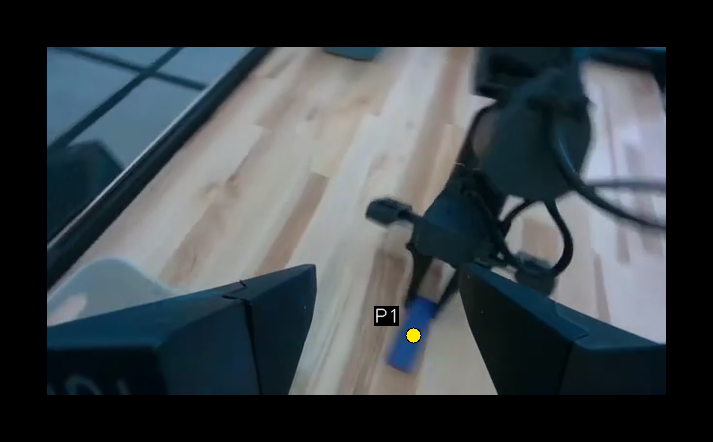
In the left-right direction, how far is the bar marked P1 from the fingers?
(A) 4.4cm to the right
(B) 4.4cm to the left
A
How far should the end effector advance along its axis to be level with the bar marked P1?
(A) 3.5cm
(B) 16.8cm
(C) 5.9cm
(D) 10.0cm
B
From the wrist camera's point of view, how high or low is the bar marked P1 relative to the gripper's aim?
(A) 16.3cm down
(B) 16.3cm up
A
